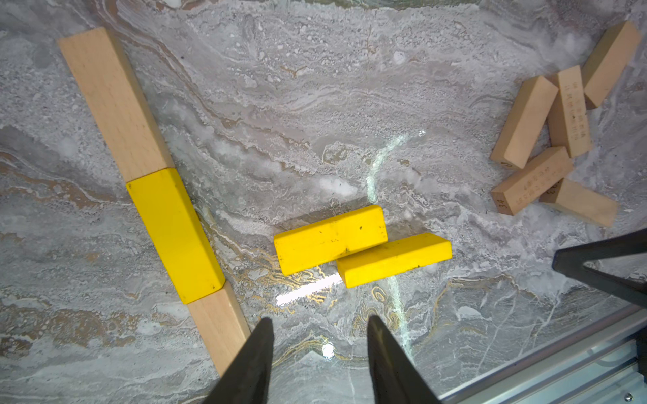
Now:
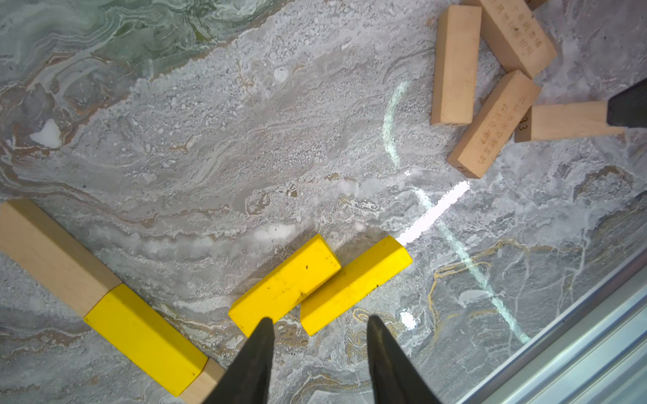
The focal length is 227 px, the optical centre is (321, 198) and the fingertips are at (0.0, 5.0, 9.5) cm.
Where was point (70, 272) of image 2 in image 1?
[137, 130]
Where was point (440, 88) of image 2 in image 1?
[510, 132]
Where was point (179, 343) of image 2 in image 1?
[209, 252]
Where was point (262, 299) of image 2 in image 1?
[311, 240]
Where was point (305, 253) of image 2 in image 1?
[363, 215]
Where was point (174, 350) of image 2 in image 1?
[205, 256]
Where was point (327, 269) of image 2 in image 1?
[376, 237]
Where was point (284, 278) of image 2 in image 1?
[337, 229]
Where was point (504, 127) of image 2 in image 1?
[542, 184]
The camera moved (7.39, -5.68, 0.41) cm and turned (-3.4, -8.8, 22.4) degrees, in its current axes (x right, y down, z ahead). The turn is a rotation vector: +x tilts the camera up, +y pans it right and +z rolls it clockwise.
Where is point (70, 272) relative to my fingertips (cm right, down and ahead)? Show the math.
Same point in image 1: (137, 130)
Lens distortion: small
Corrected for the turn = (137, 130) rotated by (3.4, 8.8, -22.4) degrees = (174, 186)
Shift in x = 174 - 70 = 104 px
Pixels from centre = 174 - 321 = -147 px
Depth = (focal length × move right - pixels from centre × move ahead) / shift = (227 × 7.39 - (-147) × 0.41) / 104 = (1677.53 - (-60.27)) / 104 = 1737.8 / 104 = 16.7 cm
Right of the camera ≈ -18.5 cm
Down from the camera ≈ 5.1 cm
Offset = (right, down, depth) - fingertips = (-18.5, 5.1, 16.7) - (0.0, 5.0, 9.5) = (-18.5, 0.1, 7.2) cm
Between the fingers? no
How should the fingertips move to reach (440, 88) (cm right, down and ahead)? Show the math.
Same point in image 1: (510, 132)
Lens distortion: small
Corrected for the turn = (510, 132) rotated by (3.4, 8.8, -22.4) degrees = (532, 19)
Shift in x = 532 - 440 = 92 px
Pixels from centre = 532 - 321 = 211 px
Depth = (focal length × move right - pixels from centre × move ahead) / shift = (227 × 7.39 - 211 × 0.41) / 92 = (1677.53 - 86.51) / 92 = 1591.02 / 92 = 17.3 cm
Right of the camera ≈ 9.1 cm
Down from the camera ≈ -7.9 cm
Offset = (right, down, depth) - fingertips = (9.1, -7.9, 17.3) - (0.0, 5.0, 9.5) = (9.1, -12.9, 7.8) cm
Between the fingers? no
